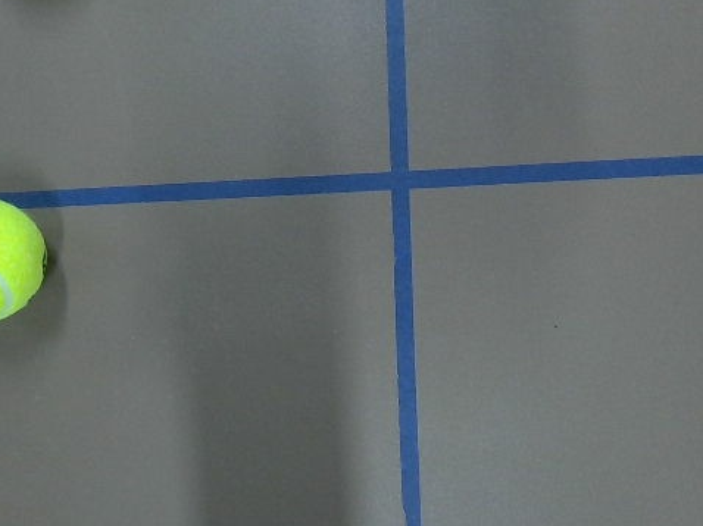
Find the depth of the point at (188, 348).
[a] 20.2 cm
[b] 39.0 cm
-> b
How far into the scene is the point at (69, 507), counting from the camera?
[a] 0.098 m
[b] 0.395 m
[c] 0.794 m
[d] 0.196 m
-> b
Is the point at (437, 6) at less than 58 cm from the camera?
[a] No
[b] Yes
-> b
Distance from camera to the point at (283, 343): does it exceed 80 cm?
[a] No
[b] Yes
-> a
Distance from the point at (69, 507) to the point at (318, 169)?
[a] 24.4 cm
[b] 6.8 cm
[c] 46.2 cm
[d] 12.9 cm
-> a
